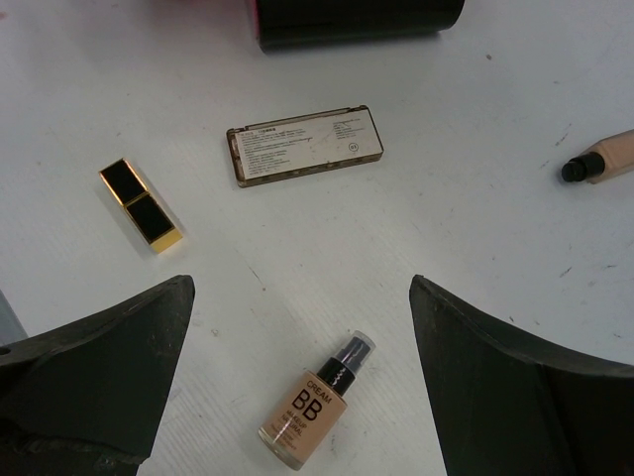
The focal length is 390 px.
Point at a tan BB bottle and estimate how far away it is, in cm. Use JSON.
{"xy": [315, 405], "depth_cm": 24.7}
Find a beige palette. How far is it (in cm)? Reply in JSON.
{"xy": [303, 145], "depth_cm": 33.0}
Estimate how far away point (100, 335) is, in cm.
8.8
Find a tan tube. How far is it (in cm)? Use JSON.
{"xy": [604, 156], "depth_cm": 33.6}
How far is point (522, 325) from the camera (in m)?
0.313
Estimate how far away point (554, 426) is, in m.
0.061
